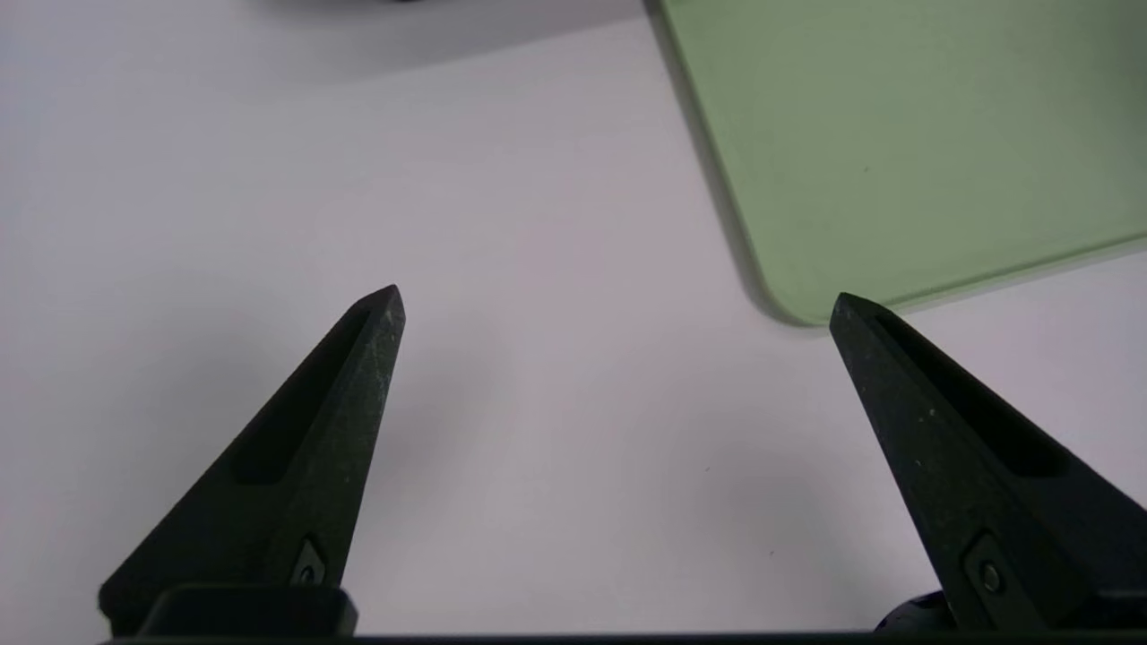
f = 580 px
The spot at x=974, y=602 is 22.5 centimeters above the table.
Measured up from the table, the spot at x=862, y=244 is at 0.0 centimeters.
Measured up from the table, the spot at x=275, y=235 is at 0.0 centimeters.
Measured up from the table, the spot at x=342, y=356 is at 21.5 centimeters.
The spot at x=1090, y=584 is 24.5 centimeters above the table.
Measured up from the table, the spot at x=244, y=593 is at 24.8 centimeters.
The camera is 31.2 centimeters above the table.
